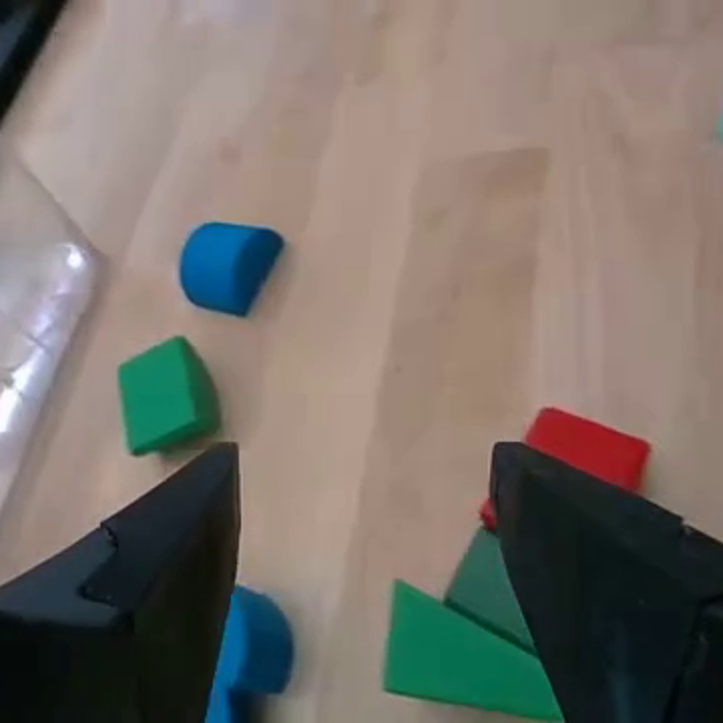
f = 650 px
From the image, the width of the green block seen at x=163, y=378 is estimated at 3.3 cm.
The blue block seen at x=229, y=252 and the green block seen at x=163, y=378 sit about 5.7 cm from each other.
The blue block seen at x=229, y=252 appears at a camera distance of 25.5 cm.
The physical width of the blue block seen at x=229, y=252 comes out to 3.6 cm.
